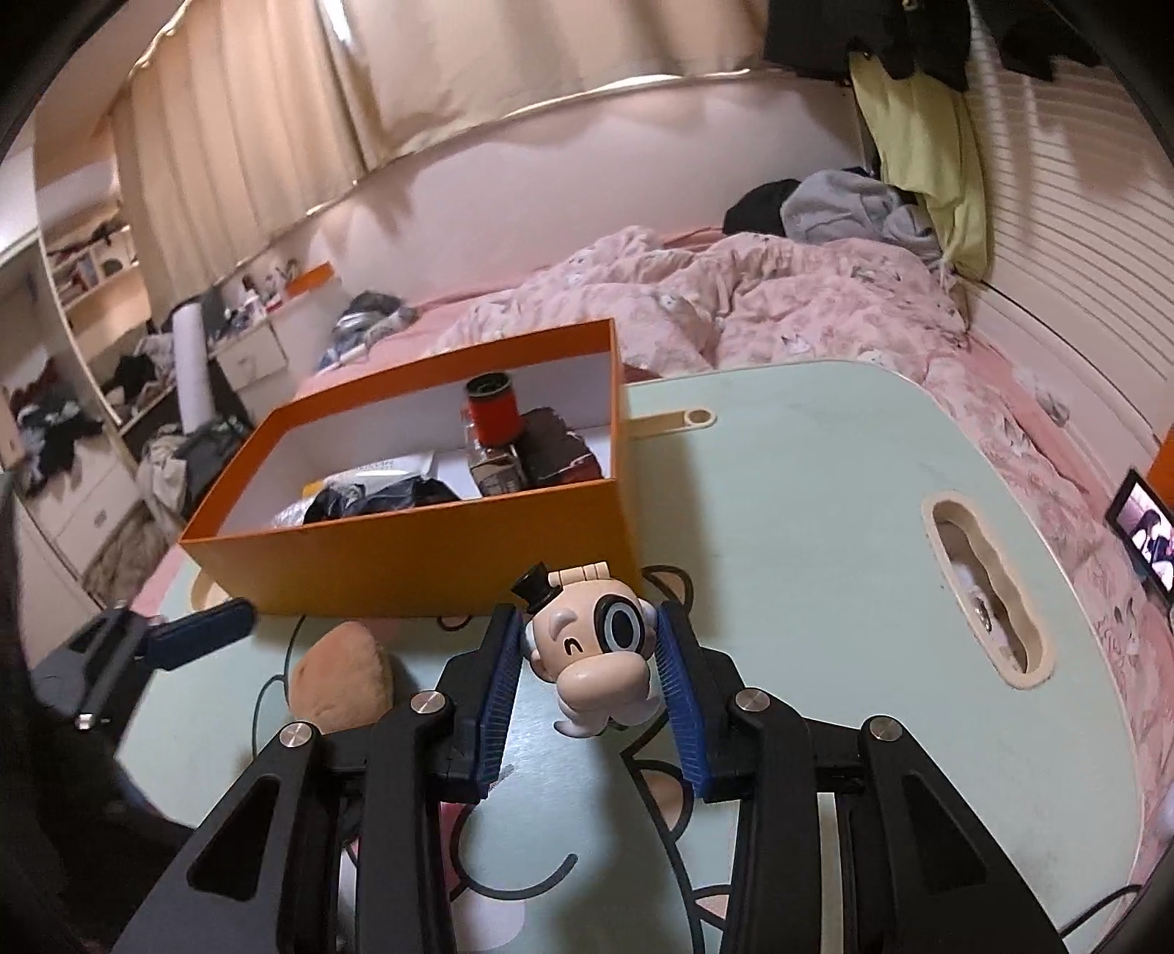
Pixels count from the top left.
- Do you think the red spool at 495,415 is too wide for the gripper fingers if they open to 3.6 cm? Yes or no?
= No.
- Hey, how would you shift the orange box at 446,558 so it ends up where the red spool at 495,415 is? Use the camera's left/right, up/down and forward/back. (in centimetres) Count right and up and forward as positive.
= 1.1, 5.7, 3.3
